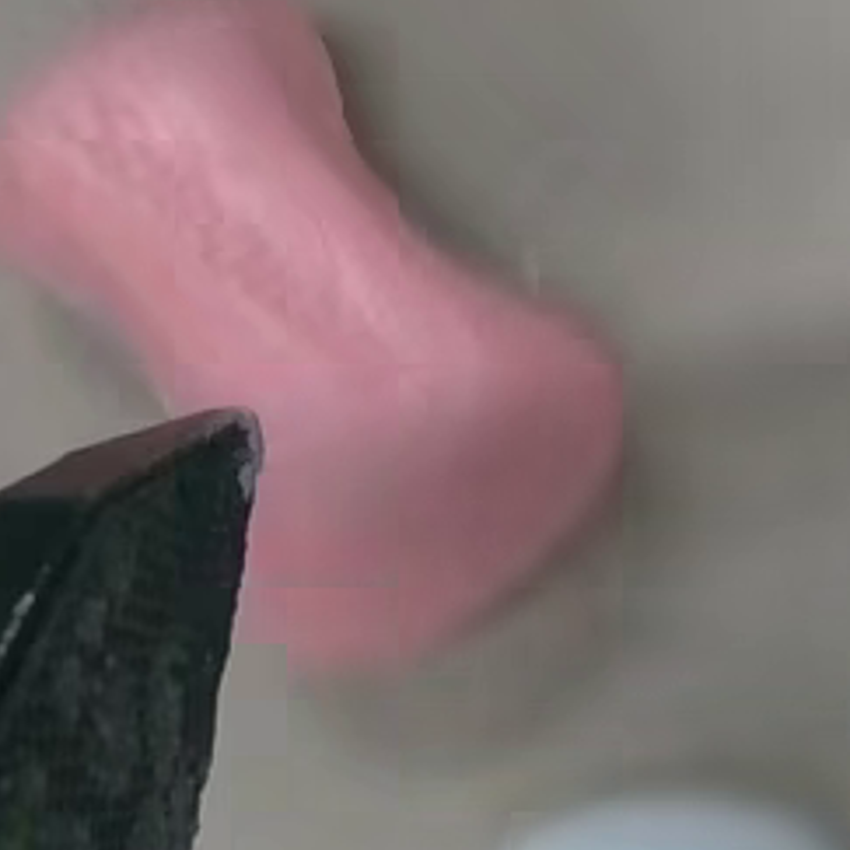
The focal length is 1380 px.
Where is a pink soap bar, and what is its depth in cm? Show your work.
Location: (176, 176)
Endpoints: (106, 33), (502, 597)
Apparent size = sqrt((502 - 106)**2 + (597 - 33)**2) = 689 px
True size ~ 8.4 cm
Depth = focal length * true size / apparent size = 1380 * 8.4 / 689 = 16.8 cm
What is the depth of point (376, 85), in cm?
18.7
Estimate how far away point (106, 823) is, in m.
0.07
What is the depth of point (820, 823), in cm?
14.7
